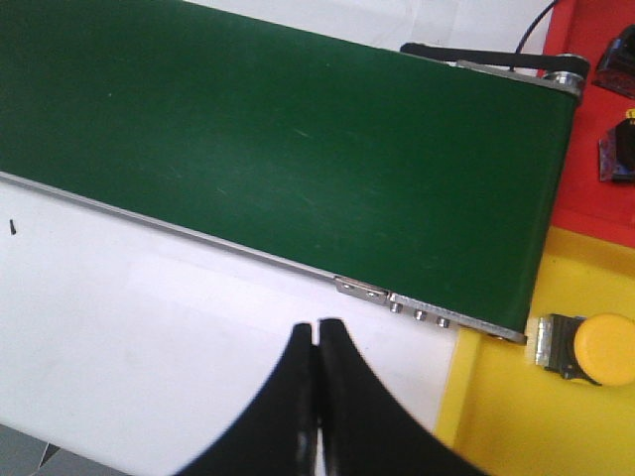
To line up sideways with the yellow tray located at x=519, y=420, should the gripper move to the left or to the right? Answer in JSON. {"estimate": "right"}
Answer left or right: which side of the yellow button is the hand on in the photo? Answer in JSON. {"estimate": "left"}
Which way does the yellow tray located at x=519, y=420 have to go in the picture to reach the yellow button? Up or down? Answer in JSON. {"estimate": "up"}
